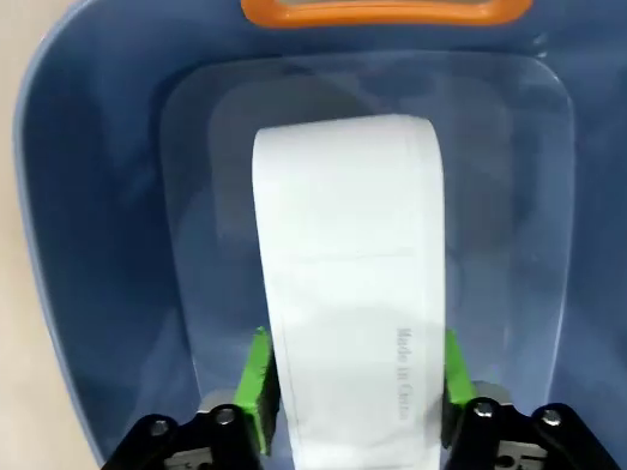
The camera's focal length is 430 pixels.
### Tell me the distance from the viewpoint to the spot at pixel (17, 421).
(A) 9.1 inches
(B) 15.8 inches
A

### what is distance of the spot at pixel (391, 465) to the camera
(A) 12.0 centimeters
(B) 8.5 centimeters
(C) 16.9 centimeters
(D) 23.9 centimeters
A

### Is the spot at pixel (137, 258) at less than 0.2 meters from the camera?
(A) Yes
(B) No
A

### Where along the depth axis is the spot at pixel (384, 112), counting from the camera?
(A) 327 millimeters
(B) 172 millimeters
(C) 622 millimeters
B

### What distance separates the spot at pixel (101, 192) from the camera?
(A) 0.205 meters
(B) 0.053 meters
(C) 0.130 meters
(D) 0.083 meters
C

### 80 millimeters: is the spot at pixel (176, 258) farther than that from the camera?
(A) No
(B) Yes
B

